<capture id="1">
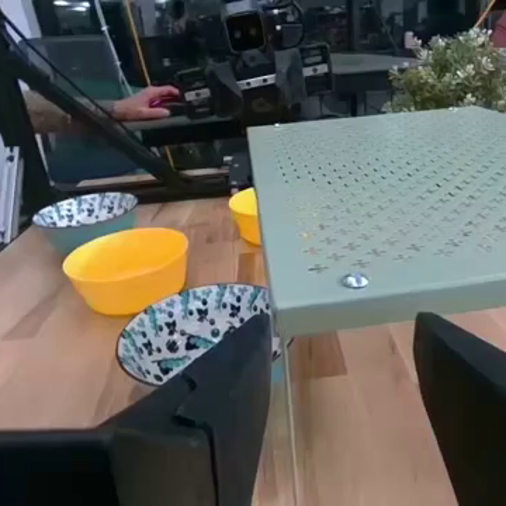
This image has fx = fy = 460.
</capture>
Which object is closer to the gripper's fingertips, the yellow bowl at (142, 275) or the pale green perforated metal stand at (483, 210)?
The pale green perforated metal stand
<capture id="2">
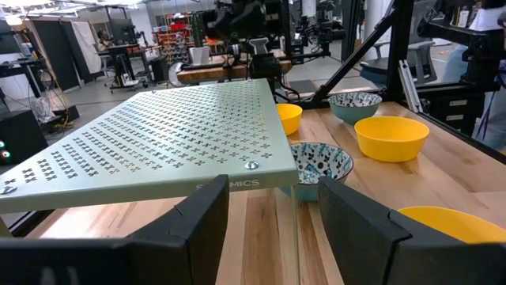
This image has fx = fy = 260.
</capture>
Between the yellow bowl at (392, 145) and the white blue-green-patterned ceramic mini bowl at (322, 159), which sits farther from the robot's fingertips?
The yellow bowl
